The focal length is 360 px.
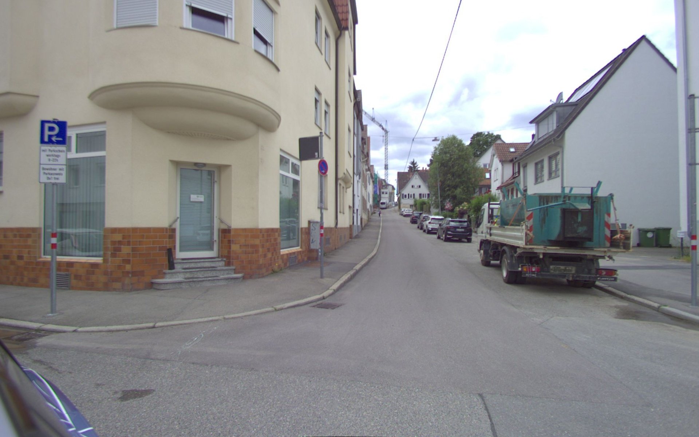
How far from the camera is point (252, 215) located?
28.8 ft

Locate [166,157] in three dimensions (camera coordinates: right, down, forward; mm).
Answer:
(-3858, -1261, 7873)

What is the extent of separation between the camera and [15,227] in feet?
27.8

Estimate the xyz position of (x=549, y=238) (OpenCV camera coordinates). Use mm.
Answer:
(4551, 453, 8046)

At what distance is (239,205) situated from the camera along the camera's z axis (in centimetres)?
862

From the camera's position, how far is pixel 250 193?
8750 mm

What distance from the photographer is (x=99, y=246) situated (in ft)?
27.1

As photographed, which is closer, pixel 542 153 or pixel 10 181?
pixel 10 181

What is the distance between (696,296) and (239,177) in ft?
32.4

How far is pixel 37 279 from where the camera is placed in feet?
26.8

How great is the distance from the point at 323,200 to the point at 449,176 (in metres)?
34.0

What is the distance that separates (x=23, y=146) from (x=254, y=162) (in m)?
5.36

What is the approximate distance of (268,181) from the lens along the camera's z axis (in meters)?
9.47

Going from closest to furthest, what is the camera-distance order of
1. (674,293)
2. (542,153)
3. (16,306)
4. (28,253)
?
1. (16,306)
2. (674,293)
3. (28,253)
4. (542,153)

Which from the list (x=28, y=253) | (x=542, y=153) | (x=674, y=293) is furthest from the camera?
(x=542, y=153)

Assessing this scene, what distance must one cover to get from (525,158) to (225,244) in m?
25.1

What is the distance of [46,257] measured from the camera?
27.0 feet

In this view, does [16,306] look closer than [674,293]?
Yes

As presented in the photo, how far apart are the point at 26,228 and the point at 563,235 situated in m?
11.9

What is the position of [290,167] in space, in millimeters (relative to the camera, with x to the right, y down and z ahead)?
(-1697, -1535, 11548)

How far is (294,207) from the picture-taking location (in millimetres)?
12177

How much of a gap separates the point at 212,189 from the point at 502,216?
811cm
